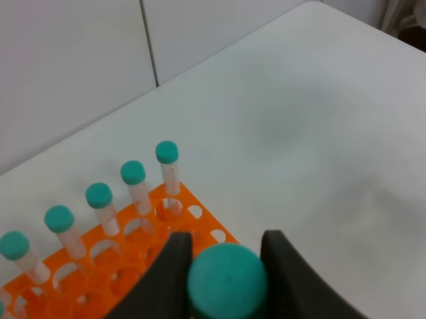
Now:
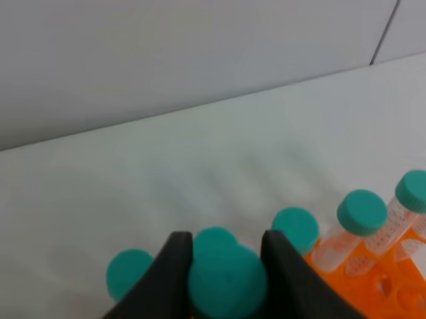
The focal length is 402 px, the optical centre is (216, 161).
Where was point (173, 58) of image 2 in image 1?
out of view
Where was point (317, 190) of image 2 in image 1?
[125, 191]
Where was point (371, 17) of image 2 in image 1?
[133, 60]
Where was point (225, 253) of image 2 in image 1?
on the gripper
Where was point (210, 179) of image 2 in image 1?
[46, 210]
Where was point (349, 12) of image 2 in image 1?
[113, 63]
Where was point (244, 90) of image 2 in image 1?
[62, 136]
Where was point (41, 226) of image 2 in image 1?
out of view
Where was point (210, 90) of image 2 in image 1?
[33, 145]
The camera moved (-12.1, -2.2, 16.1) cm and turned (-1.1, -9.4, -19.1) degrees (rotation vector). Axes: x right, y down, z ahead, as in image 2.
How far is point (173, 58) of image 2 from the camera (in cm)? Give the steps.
In image 1: out of view, so can't triangulate
Estimated depth ≈ 34.1 cm
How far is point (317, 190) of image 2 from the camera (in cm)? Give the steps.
In image 1: (125, 191)
Lens distortion: small
With the camera's turn undone = (125, 191) rotated by (1.1, 9.4, 19.1) degrees = (188, 163)
Parallax in x = 188 - 317 = -129 px
Pixels from centre = 188 - 216 = -28 px
Depth = (focal length · move right - pixels from centre · move ahead) / parallax = (402 · (-12.1) - (-28) · 16.1) / (-129) = (-4864.2 - (-450.8)) / (-129) = -4413.4 / (-129) = 34.2 cm
